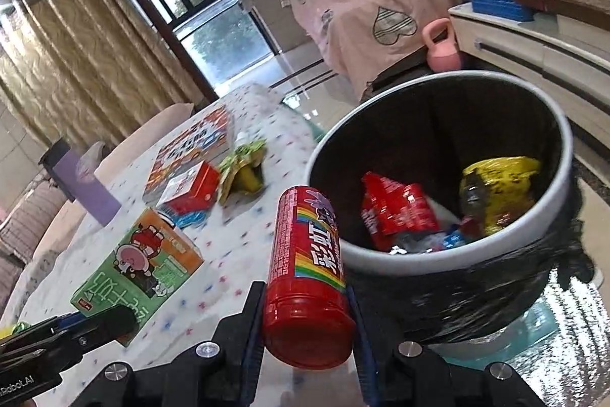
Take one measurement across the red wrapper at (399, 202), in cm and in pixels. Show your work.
Physical size ≈ 6.2 cm
Edges: (362, 217), (424, 193)
Apparent size = √((424 - 362)² + (217 - 193)²) = 66 px
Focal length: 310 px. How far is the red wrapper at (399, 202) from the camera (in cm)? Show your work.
Distance from the camera = focal length · physical size / apparent size = 310 · 6.2 / 66 = 29.1 cm
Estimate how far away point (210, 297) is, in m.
0.25
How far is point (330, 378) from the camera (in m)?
0.15
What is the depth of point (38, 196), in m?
1.84
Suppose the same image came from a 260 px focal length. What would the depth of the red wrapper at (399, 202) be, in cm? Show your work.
Distance from the camera = focal length · physical size / apparent size = 260 · 6.2 / 66 = 24.4 cm
